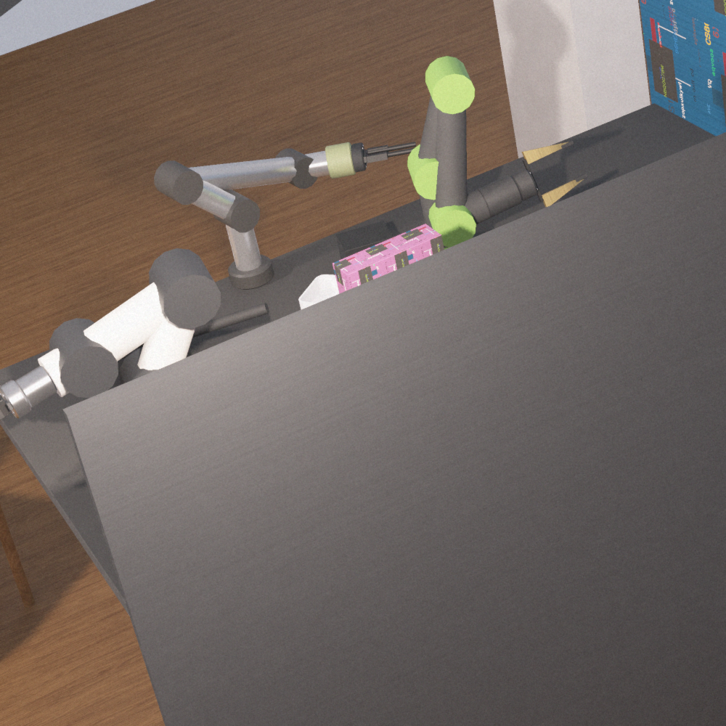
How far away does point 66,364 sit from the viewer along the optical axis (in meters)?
3.403

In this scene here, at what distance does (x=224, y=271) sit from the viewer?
6.026 m

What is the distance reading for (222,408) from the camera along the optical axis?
3004mm

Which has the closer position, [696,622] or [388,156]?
[696,622]

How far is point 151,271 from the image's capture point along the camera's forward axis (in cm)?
343.6

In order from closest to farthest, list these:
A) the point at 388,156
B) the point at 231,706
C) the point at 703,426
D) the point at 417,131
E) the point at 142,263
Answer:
1. the point at 231,706
2. the point at 703,426
3. the point at 388,156
4. the point at 142,263
5. the point at 417,131

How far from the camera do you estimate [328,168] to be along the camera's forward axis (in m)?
4.121

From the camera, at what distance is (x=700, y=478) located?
3534mm

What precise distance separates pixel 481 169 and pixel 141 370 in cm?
300.6

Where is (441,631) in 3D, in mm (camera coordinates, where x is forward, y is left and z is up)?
(3405, -137, -471)

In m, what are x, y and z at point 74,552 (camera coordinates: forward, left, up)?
(4.922, 0.731, -0.481)

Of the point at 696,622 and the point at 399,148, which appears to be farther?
the point at 399,148

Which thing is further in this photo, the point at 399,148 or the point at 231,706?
the point at 399,148

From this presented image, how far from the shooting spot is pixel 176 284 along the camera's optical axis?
10.984ft

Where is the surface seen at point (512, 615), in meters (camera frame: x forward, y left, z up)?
(3.466, -0.267, -0.450)

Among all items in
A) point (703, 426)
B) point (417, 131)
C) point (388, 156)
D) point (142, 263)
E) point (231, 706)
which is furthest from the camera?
point (417, 131)

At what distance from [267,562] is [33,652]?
161.8 centimetres

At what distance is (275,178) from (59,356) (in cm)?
81.1

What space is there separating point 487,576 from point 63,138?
411.1 cm

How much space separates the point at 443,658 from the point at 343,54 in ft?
13.764

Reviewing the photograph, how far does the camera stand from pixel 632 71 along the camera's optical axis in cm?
498.2

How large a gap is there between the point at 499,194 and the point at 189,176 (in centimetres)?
60.8

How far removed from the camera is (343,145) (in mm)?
4127
